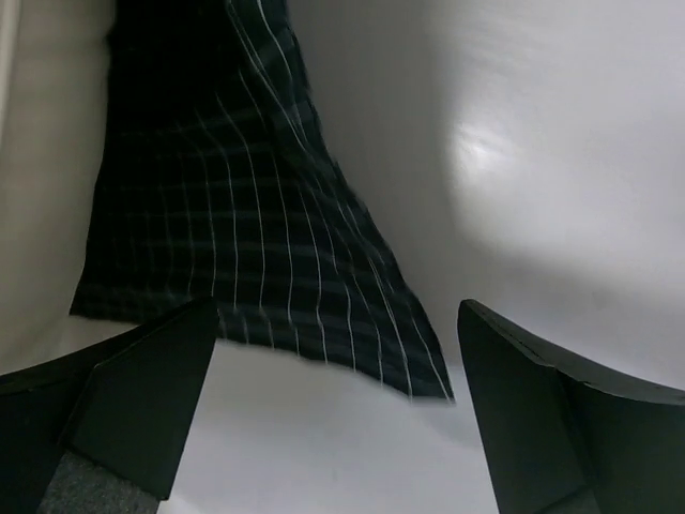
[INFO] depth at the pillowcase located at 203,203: 0.217m
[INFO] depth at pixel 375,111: 0.174m
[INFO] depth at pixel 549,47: 0.142m
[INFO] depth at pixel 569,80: 0.142m
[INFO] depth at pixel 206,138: 0.204m
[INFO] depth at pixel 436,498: 0.196m
